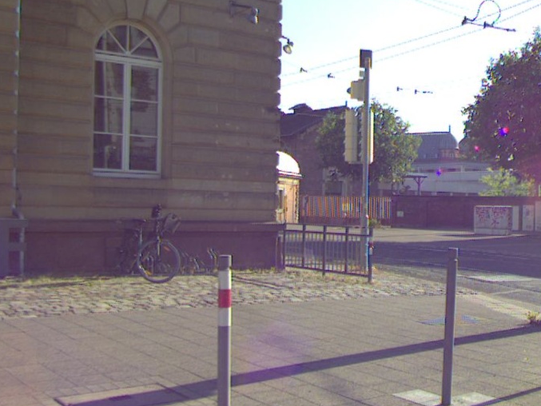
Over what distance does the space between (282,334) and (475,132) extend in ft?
98.3

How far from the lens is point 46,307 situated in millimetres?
9824

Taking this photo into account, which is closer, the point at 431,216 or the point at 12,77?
the point at 12,77

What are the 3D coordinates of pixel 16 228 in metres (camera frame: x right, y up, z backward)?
(-3.95, -0.39, -13.07)

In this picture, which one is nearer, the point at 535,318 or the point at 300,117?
the point at 535,318

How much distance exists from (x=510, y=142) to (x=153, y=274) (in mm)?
24506

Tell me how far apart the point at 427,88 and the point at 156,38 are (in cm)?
1516

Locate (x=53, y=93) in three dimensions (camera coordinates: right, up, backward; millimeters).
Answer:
(-3624, 1796, -13988)

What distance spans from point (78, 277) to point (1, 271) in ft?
3.73

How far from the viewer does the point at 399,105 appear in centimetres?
4496

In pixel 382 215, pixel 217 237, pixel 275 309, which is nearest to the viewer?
pixel 275 309

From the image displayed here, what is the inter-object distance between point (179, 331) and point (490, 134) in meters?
29.2

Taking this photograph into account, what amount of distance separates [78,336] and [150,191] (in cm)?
698

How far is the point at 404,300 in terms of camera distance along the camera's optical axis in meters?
11.2

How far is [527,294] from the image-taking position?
12549 millimetres

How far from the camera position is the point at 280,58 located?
16278 millimetres

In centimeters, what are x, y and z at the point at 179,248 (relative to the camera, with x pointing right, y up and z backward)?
(-165, -81, -1510)

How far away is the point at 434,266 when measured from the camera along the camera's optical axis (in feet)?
59.1

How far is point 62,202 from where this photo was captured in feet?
46.2

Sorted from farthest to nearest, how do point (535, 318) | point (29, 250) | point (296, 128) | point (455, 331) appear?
point (296, 128), point (29, 250), point (535, 318), point (455, 331)

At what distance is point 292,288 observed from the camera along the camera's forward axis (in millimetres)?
12451

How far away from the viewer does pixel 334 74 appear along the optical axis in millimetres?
25984

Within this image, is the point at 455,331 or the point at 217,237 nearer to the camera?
the point at 455,331
